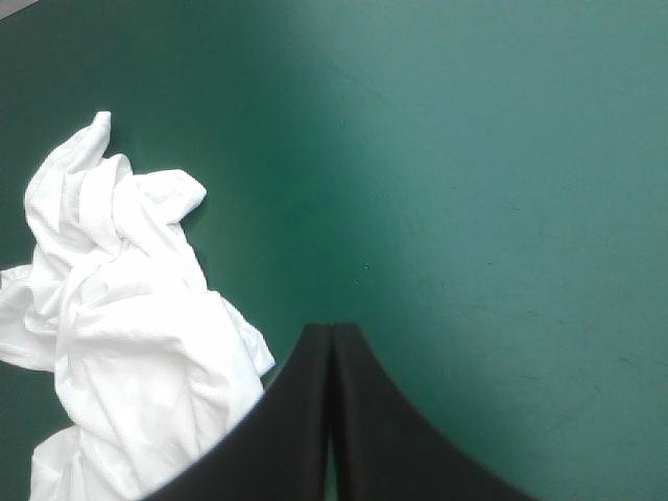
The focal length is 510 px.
<question>From where this photo was taken, how far away is the point at 30,189?
a: 46 cm
b: 77 cm</question>
<answer>a</answer>
<question>From where this photo was taken, how far away is the point at 106,427?
a: 59 cm
b: 37 cm</question>
<answer>b</answer>
<question>From where this photo was taken, how far away is the point at 325,51?
a: 27 cm
b: 46 cm</question>
<answer>b</answer>
<question>From where this photo was taken, how far away is the point at 633,152?
a: 17 cm
b: 75 cm
c: 36 cm</question>
<answer>c</answer>
<question>From where this photo was taken, how far away is the point at 327,216?
a: 41 cm
b: 119 cm
c: 24 cm
d: 70 cm</question>
<answer>a</answer>
<question>From where this photo was taken, how far away is the point at 70,251?
a: 78 cm
b: 25 cm
c: 44 cm</question>
<answer>c</answer>
